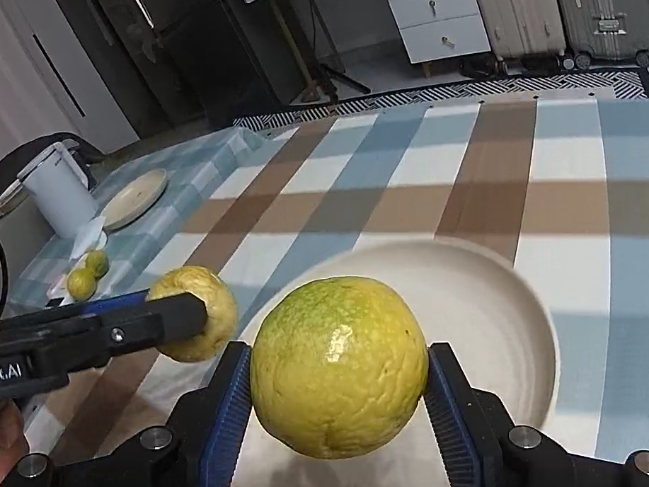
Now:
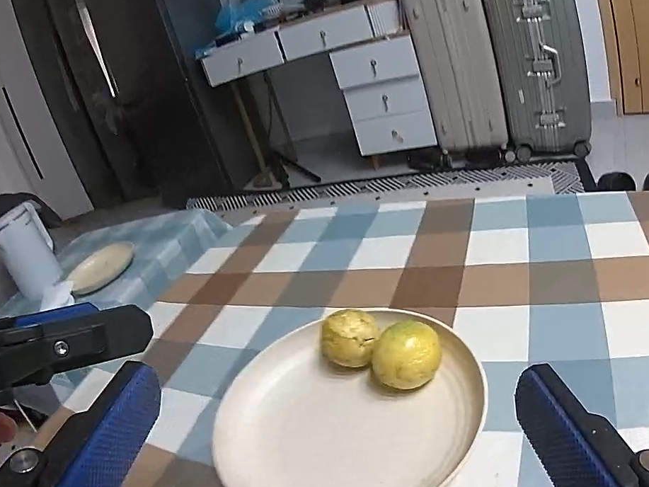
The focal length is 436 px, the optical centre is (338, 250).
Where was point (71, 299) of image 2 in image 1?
[102, 236]
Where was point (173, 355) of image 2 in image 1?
hidden
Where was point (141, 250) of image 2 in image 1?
[175, 175]
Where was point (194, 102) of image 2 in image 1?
[231, 21]
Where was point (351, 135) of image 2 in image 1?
[399, 43]
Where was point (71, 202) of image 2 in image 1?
[115, 134]
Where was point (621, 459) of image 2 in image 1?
on the gripper
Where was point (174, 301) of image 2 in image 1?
[196, 232]
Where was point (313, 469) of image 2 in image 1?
hidden
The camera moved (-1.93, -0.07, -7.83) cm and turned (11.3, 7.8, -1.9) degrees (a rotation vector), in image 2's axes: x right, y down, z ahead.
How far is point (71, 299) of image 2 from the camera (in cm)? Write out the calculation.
Match in image 1: (102, 236)
Lens distortion: too large to triangulate
Depth ≈ 81.2 cm
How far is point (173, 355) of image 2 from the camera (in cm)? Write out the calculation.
Match in image 1: hidden, so can't triangulate
Depth ≈ 43.4 cm
